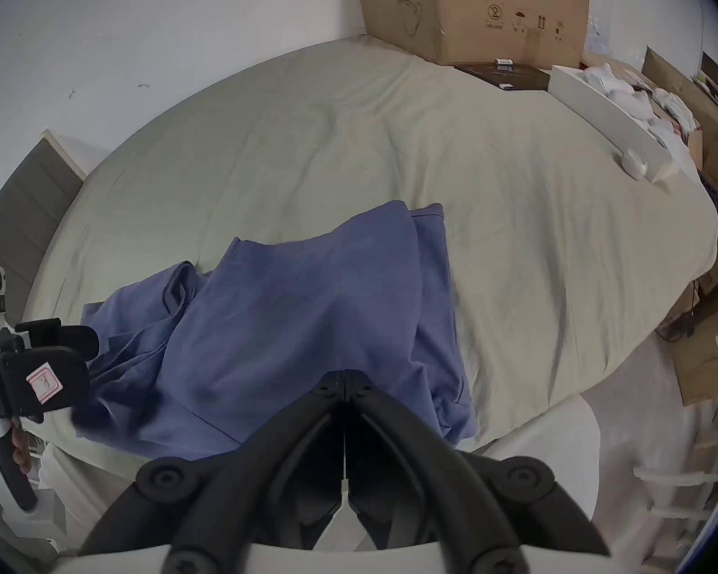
Question: What is the depth value of pixel (156, 87)? (in inches) Round it.
Answer: 23 in.

Question: If you measured straight from pixel (272, 48) to pixel (316, 413) with a ruler, what would you get? (in inches) Round it.
Answer: 45 in.

Question: Figure out whether pixel (383, 91) or pixel (360, 400) is nearer the camera.
Answer: Pixel (360, 400).

Question: What distance is pixel (272, 48) from the camera at? (in inches) Round it.
Answer: 25 in.

Question: Find the distance between pixel (406, 230) and the camera. (in inches) Round it.
Answer: 7 in.

Question: Could you check which is nearer to the camera, pixel (316, 413) or pixel (222, 74)?
Answer: Pixel (316, 413).

Question: Measure the straight-line distance from pixel (383, 91) to pixel (406, 230). (in inches) Round it.
Answer: 13 in.

Question: Measure how far pixel (222, 74) and pixel (156, 87) are from each other. (in inches) Round it.
Answer: 12 in.

